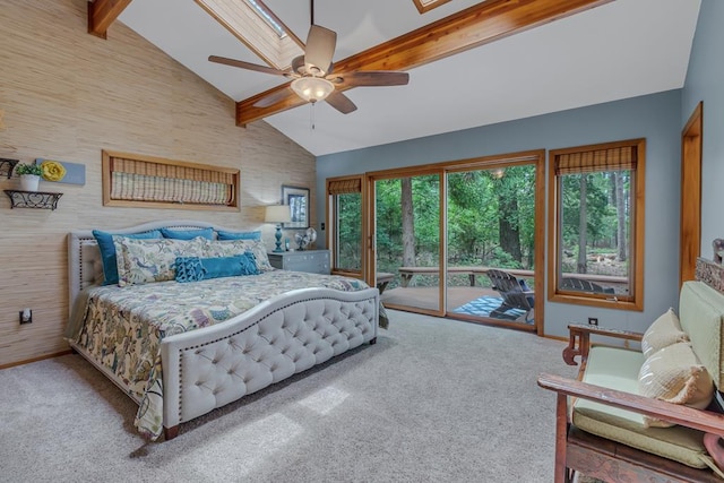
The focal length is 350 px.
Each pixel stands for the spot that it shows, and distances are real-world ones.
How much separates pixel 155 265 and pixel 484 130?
391 cm

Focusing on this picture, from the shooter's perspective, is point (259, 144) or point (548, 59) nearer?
point (548, 59)

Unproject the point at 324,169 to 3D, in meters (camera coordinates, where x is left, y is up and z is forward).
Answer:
(0.64, 1.22, 5.88)

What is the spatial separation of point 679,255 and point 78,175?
572 centimetres

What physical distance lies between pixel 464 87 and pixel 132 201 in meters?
3.81

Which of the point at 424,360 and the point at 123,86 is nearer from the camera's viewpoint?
the point at 424,360

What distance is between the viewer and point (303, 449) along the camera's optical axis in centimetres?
189

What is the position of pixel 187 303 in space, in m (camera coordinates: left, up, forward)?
(1.22, -0.44, 2.45)

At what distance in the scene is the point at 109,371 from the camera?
2559 mm

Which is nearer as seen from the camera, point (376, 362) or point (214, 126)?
point (376, 362)

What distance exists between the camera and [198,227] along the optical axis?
4.36 m

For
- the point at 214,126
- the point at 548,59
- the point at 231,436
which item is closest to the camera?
the point at 231,436

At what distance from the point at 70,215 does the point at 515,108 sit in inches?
186

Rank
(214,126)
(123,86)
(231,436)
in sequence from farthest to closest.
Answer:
(214,126) → (123,86) → (231,436)

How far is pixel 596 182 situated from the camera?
367 cm

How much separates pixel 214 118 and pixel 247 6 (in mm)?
1488

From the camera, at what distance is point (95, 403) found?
2.39 m

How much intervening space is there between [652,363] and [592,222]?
2.62m

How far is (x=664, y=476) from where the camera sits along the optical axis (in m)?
1.24

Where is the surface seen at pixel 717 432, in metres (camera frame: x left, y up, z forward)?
(-1.15, -0.62, 1.13)

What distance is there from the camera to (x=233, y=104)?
4777mm

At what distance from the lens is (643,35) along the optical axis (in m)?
2.68

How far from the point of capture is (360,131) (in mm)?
4934
